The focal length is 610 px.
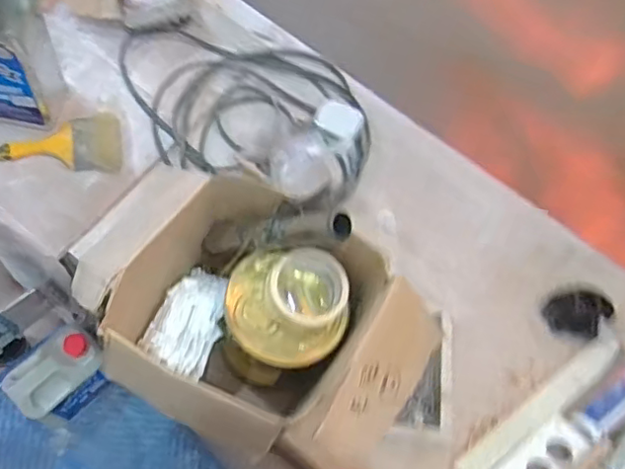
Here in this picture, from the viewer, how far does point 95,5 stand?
1.067m

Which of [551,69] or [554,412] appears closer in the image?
[554,412]

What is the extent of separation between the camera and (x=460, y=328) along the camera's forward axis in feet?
3.366

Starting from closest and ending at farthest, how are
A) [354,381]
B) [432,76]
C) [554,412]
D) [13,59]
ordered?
1. [354,381]
2. [13,59]
3. [554,412]
4. [432,76]

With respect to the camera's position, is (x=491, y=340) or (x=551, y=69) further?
(x=551, y=69)

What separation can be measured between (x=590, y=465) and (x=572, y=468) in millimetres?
25

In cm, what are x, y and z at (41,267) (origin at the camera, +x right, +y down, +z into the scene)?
(-39.0, 4.6, 82.6)

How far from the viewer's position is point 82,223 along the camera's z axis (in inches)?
38.44

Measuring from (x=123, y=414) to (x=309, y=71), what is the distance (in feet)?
2.533

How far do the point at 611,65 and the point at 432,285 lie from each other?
0.432m

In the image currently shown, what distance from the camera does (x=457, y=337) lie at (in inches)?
40.23

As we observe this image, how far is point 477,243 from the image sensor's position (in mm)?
1057

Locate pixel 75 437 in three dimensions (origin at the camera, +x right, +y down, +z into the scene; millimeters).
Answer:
(-493, 424, 1174)

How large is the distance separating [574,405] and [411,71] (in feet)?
2.448

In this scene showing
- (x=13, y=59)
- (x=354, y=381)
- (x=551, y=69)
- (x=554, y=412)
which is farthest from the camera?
(x=551, y=69)

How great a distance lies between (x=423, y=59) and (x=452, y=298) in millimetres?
558

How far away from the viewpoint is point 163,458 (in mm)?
1191

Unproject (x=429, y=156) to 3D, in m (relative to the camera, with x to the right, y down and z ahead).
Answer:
(0.202, -0.135, 1.142)

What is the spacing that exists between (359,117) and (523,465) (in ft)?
2.066

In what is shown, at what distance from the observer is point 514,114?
1223 mm

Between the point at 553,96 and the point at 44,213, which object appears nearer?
the point at 44,213

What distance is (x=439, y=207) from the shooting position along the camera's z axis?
109.0 cm

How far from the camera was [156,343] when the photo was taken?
806 millimetres
